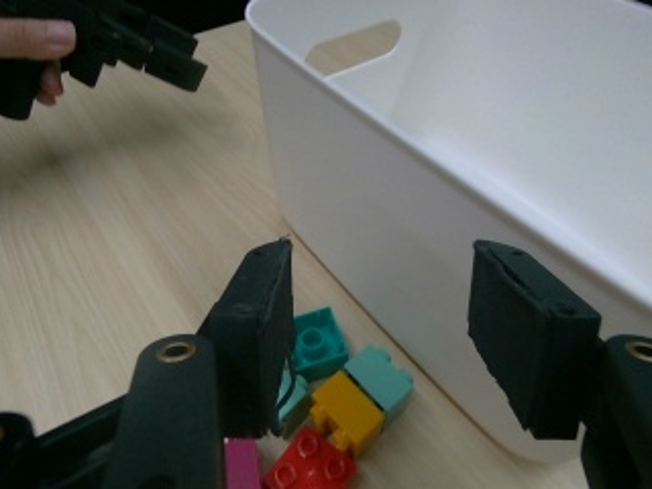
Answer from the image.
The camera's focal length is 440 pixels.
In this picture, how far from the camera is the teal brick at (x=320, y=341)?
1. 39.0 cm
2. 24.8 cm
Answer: 2
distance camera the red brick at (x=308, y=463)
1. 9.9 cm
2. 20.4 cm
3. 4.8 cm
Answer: 2
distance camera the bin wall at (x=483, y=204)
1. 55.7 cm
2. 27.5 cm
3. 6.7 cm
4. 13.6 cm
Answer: 4
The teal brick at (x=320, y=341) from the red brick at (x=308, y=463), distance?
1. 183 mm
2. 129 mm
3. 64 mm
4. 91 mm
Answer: 3
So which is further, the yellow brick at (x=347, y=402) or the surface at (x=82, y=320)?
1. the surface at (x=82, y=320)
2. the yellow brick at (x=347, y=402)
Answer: 1
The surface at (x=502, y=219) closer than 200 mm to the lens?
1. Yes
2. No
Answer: 1
